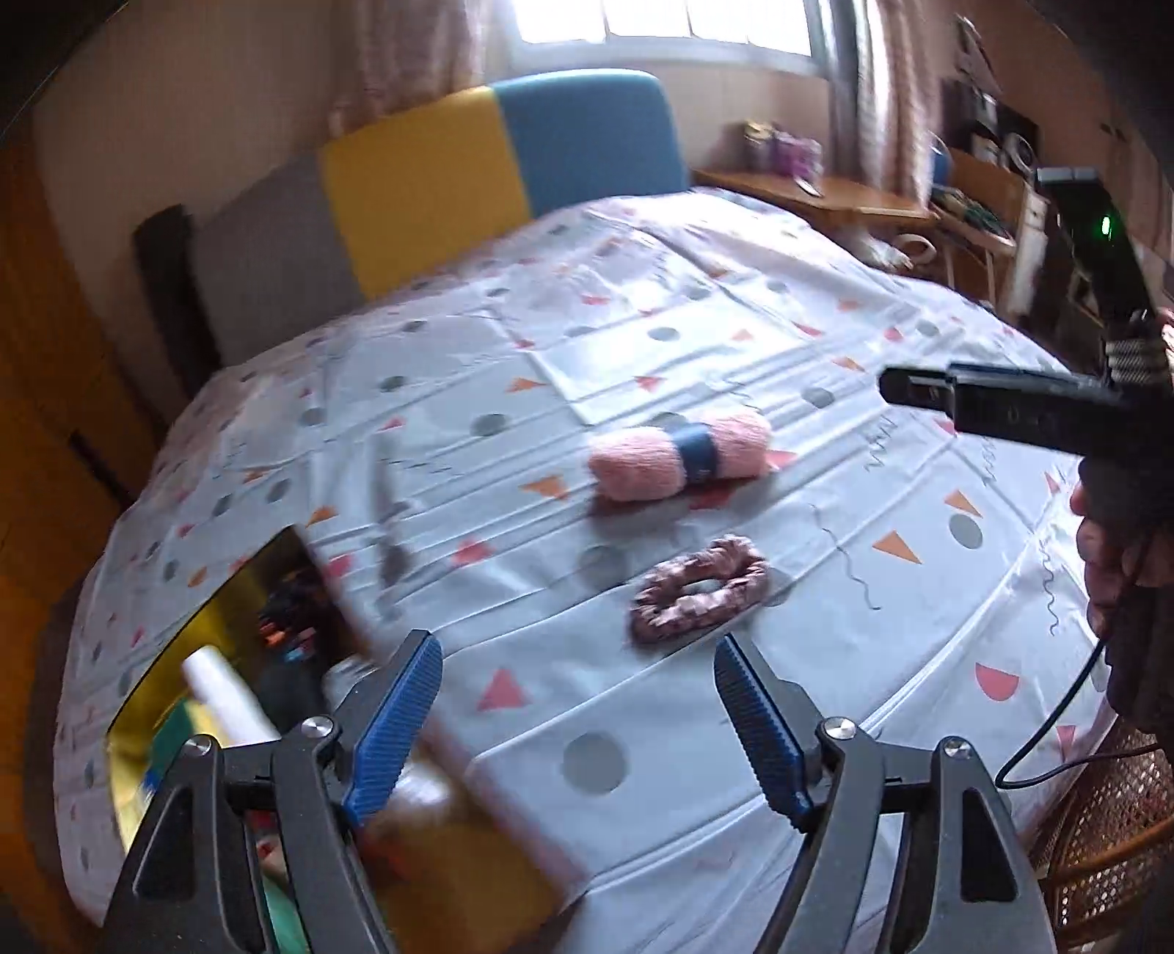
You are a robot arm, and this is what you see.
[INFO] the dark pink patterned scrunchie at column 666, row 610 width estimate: 0.041 meters
